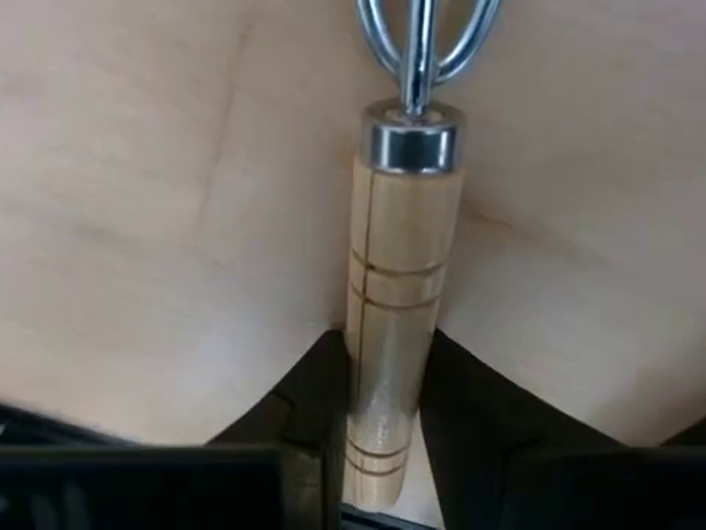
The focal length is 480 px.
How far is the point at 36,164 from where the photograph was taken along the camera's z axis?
8.7 centimetres

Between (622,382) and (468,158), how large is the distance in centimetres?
6.7

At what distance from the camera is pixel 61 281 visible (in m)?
0.109

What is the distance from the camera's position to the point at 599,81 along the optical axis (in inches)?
2.58

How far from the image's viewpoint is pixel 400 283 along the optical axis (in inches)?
3.03

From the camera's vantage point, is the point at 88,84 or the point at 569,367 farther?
the point at 569,367

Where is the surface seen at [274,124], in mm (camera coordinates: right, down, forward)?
(-13, -23, 76)

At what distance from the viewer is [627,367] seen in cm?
10.3

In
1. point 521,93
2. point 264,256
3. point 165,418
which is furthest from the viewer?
point 165,418

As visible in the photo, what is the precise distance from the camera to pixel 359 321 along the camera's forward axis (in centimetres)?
8.6

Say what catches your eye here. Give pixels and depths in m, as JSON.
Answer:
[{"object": "desk", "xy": [94, 192], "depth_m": 0.090}]

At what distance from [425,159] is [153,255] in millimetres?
64

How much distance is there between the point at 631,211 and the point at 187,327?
96 mm

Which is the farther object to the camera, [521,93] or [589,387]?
[589,387]

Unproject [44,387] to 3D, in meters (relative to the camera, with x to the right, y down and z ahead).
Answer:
(-0.097, 0.039, 0.144)

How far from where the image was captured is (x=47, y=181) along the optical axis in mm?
90

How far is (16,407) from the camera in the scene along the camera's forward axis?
157 millimetres

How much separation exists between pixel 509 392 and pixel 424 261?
2.4 centimetres
